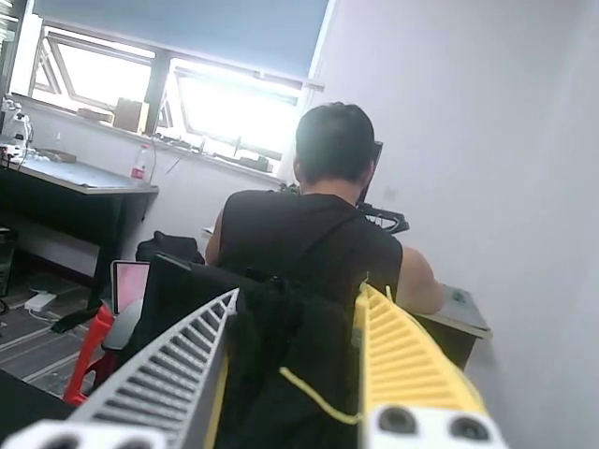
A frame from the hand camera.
Which has more distance from the camera: the surface at (578,370) or the dark desk near (83,182)?
the dark desk near (83,182)
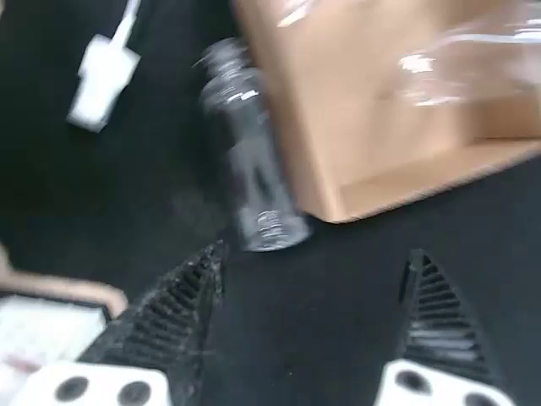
Which has more distance from the camera: the surface at (30,108) or the surface at (243,241)?
the surface at (243,241)
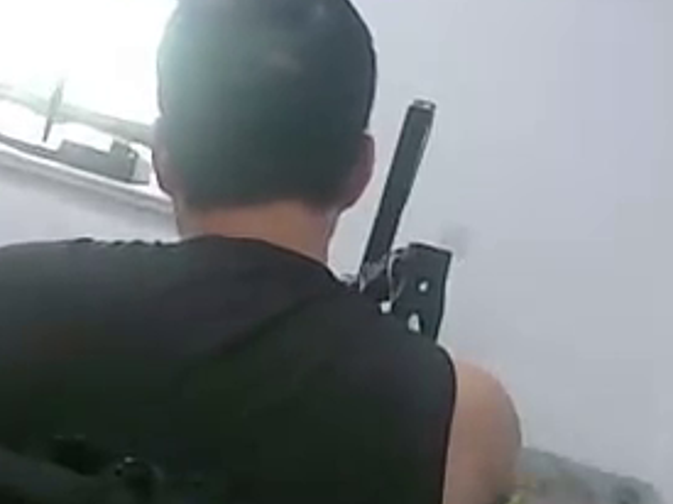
Which has more distance from the camera: the surface at (42,1) or the surface at (571,338)?
the surface at (42,1)
